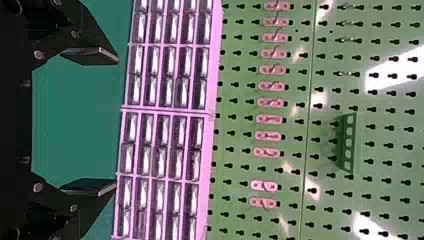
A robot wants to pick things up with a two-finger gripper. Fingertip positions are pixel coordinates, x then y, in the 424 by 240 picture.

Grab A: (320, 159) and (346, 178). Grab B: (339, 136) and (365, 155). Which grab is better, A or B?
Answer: B

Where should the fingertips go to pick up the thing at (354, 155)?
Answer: [[338, 137], [368, 145]]

